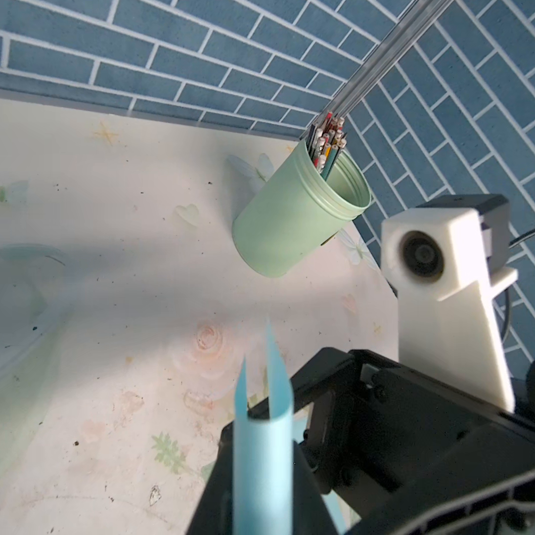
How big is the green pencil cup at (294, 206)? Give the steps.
Physical size ≈ 18.2 cm
Opposite edges: (238, 251), (352, 161)
Apparent size = sqrt((352 - 238)^2 + (251 - 161)^2) = 145 px
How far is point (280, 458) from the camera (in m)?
0.070
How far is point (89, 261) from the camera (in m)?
0.331
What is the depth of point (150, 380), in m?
0.313
